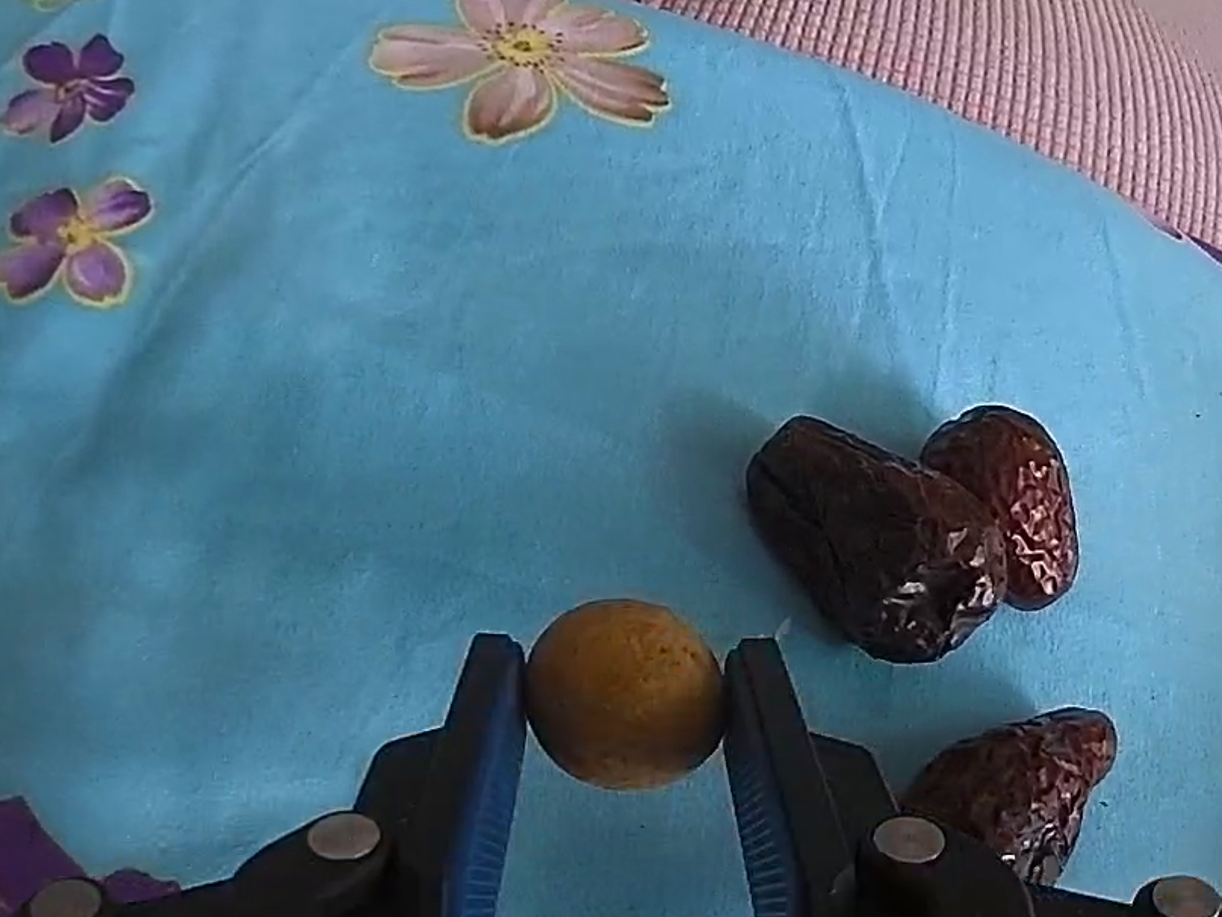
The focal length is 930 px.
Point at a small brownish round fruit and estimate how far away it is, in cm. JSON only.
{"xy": [626, 686], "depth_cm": 10.7}
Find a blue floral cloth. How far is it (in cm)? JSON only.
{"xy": [55, 425], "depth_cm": 16.5}
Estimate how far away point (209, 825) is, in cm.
13.1
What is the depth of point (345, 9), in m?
0.259
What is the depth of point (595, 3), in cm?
28.5
